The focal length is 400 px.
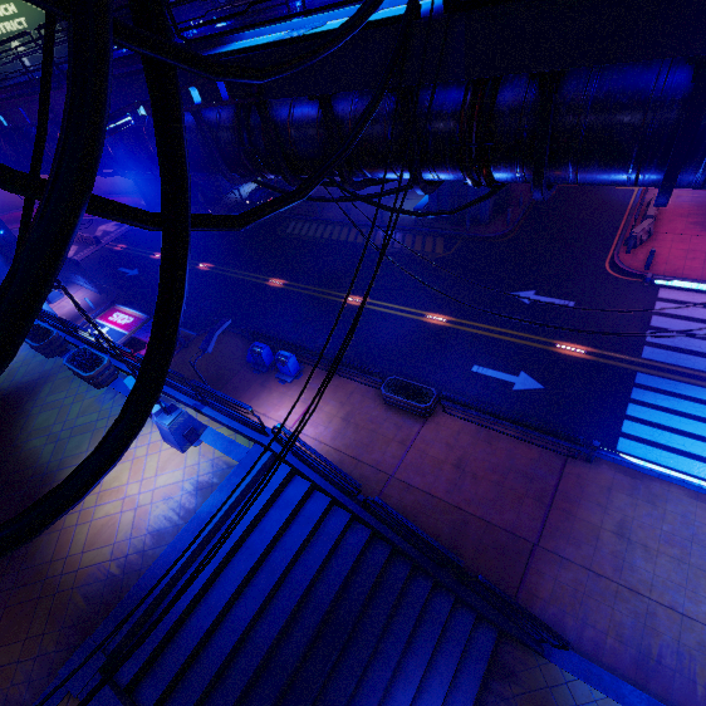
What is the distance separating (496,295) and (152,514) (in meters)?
18.3

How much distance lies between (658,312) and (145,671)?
22382 mm

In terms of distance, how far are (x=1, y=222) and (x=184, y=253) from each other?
118 ft

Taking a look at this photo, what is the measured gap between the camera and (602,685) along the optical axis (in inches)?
381

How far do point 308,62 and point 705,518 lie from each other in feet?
50.9

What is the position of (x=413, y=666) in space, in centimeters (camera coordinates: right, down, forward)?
(151, 786, 986)

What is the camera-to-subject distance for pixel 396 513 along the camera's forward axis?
9.75 meters

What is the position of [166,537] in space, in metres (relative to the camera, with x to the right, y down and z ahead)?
(-4.82, 4.75, 9.99)

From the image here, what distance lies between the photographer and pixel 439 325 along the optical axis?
2046 centimetres

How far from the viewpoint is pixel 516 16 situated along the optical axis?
4781 millimetres

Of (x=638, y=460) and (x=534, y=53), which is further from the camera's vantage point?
(x=638, y=460)

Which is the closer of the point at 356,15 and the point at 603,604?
the point at 356,15

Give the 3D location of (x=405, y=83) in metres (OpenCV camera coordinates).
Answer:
(0.72, -3.81, 5.87)

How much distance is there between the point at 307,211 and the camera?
106 ft

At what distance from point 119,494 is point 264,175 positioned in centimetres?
961

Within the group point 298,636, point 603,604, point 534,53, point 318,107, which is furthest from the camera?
point 603,604

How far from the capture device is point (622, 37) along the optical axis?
14.6 ft

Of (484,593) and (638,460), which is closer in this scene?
(484,593)

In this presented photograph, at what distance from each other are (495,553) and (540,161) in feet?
36.4

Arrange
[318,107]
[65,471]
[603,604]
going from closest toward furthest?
[318,107], [603,604], [65,471]

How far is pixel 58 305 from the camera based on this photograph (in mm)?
30132

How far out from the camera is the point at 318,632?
9.79 m

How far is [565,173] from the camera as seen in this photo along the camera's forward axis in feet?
19.6
